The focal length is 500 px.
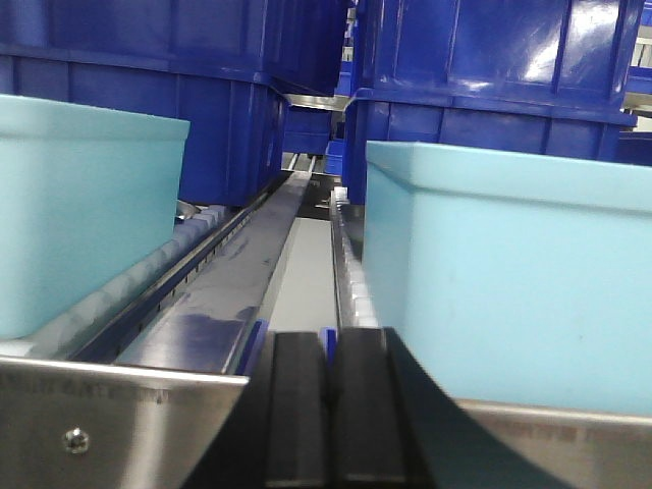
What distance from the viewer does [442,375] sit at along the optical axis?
0.773 ft

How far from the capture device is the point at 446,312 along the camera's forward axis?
0.749 feet

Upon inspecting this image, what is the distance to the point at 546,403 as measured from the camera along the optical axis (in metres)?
0.24

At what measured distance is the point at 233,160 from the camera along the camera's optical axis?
0.61 meters

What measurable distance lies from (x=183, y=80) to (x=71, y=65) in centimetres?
12.7

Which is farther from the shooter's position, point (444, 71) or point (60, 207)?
point (444, 71)

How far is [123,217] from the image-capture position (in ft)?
1.12

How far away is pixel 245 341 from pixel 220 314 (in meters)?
0.04

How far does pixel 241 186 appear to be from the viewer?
63.1 centimetres

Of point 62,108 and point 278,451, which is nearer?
point 278,451

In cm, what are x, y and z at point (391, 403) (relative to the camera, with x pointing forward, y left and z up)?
(8.7, -1.1, -3.0)

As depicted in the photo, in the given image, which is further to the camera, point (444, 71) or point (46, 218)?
point (444, 71)

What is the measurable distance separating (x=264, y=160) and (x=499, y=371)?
58.1cm

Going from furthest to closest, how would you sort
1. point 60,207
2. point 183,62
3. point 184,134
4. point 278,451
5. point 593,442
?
point 183,62, point 184,134, point 60,207, point 593,442, point 278,451

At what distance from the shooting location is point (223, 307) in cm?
30.2

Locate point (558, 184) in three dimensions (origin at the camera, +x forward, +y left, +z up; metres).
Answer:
(0.214, -0.099, 0.018)

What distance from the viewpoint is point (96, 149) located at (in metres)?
0.29

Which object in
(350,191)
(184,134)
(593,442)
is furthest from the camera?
(350,191)

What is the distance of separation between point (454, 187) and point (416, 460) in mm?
162

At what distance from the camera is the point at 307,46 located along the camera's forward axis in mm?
804

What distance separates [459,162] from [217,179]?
446mm

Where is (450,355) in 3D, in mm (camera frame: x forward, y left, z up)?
(232, -58, -58)
